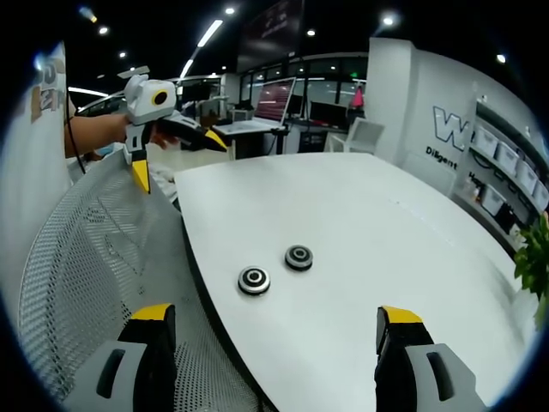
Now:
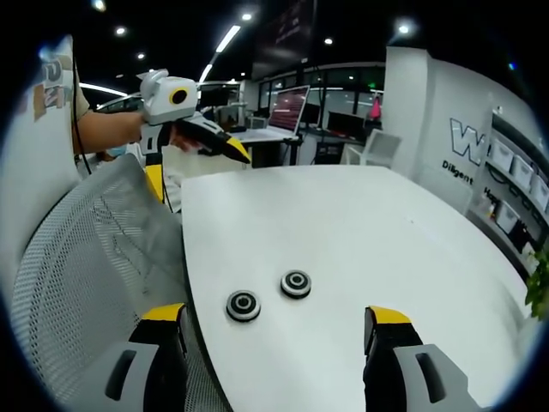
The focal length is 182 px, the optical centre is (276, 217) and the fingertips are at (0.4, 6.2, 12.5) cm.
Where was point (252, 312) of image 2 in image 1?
[262, 285]
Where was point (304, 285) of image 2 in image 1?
[307, 258]
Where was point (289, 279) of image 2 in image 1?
[293, 253]
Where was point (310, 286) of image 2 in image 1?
[312, 259]
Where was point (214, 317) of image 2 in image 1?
[226, 293]
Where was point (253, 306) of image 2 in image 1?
[263, 280]
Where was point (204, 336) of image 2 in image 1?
[219, 313]
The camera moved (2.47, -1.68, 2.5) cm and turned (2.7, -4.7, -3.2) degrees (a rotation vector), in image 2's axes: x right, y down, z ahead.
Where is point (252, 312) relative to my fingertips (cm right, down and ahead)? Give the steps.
Same point in image 1: (262, 285)
Lens distortion: too large to triangulate
Estimated depth ≈ 19.5 cm
Right of the camera ≈ -2.9 cm
Down from the camera ≈ 11.3 cm
Offset = (right, down, depth) - fingertips = (-2.9, 11.3, 19.5) - (0.4, 6.2, 12.5) = (-3.3, 5.1, 7.0) cm
Between the fingers? no
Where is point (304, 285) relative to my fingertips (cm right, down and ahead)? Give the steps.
Same point in image 1: (307, 258)
Lens distortion: too large to triangulate
Estimated depth ≈ 23.6 cm
Right of the camera ≈ 3.9 cm
Down from the camera ≈ 9.3 cm
Offset = (right, down, depth) - fingertips = (3.9, 9.3, 23.6) - (0.4, 6.2, 12.5) = (3.5, 3.1, 11.1) cm
Between the fingers? no
